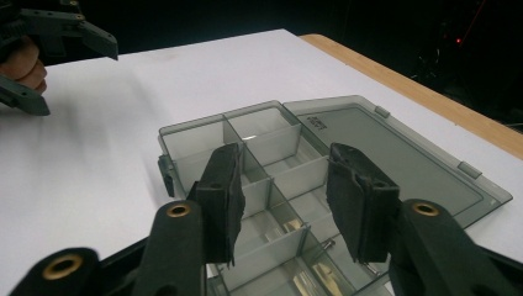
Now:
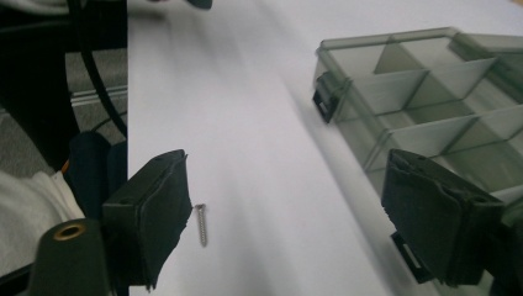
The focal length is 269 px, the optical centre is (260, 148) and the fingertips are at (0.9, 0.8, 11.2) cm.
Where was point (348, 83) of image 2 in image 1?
[172, 165]
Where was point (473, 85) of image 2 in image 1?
[296, 144]
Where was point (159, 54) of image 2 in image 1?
[25, 149]
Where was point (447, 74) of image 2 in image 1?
[266, 141]
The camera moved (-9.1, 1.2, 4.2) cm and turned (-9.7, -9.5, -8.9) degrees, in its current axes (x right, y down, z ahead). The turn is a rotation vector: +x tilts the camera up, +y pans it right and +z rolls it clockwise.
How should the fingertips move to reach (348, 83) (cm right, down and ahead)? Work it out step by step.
In image 1: (172, 165)
Lens distortion: small
Corrected for the turn = (172, 165) rotated by (9.7, 9.5, 8.9) degrees = (221, 110)
Parallax in x = 221 - 348 = -127 px
Pixels from centre = 221 - 260 = -39 px
Depth = (focal length * move right - pixels from centre * move ahead) / parallax = (269 * (-9.1) - (-39) * 4.2) / (-127) = (-2447.9 - (-163.8)) / (-127) = -2284.1 / (-127) = 18.0 cm
Right of the camera = (x - centre x) * depth / focal length = (348 - 260) * 18.0 / 269 = 5.9 cm
Down from the camera = (y - centre y) * depth / focal length = (83 - 148) * 18.0 / 269 = -4.3 cm
From the fingertips = (right, down, depth) - fingertips = (5.9, -4.3, 18.0) - (0.9, 0.8, 11.2) = (5.0, -5.1, 6.8) cm
Would the fingertips close on that exact spot? no
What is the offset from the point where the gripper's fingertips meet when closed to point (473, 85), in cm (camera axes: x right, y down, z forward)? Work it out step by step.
In image 1: (296, 144)
Lens distortion: small
Corrected for the turn = (296, 144) rotated by (9.7, 9.5, 8.9) degrees = (348, 107)
Parallax in x = 348 - 473 = -125 px
Pixels from centre = 348 - 260 = 88 px
Depth = (focal length * move right - pixels from centre * move ahead) / parallax = (269 * (-9.1) - 88 * 4.2) / (-125) = (-2447.9 - 369.6) / (-125) = -2817.5 / (-125) = 22.5 cm
Right of the camera: about 18.0 cm
Down from the camera: about -5.4 cm
From the fingertips = (right, down, depth) - fingertips = (18.0, -5.4, 22.5) - (0.9, 0.8, 11.2) = (17.1, -6.2, 11.3) cm
Would the fingertips close on that exact spot? no
